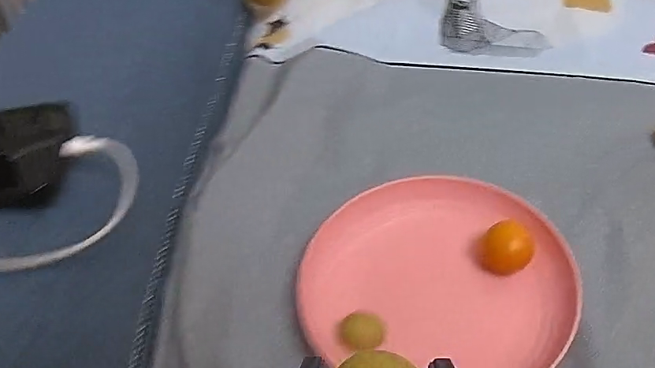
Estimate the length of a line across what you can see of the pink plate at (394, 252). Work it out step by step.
Physical size: about 20.2 cm
Edges: (304, 254), (581, 308)
Apparent size = sqrt((581 - 304)^2 + (308 - 254)^2) = 282 px
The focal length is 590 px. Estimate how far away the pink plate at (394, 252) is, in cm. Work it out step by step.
Depth = focal length * physical size / apparent size = 590 * 20.2 / 282 = 42.3 cm
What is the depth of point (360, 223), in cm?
45.4
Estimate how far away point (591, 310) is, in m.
0.41
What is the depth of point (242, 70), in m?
0.60
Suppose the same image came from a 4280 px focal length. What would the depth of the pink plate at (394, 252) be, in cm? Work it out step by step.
Depth = focal length * physical size / apparent size = 4280 * 20.2 / 282 = 306.6 cm
